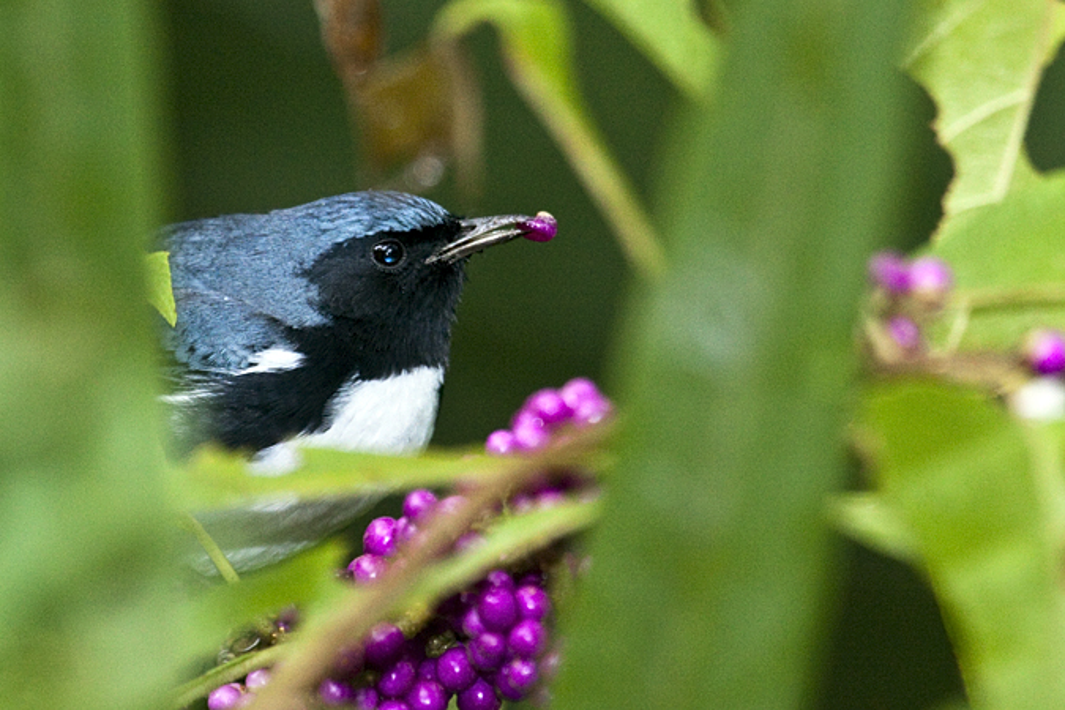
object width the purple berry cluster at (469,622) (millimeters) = 27
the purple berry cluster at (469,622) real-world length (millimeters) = 45
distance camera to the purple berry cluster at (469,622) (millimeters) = 210
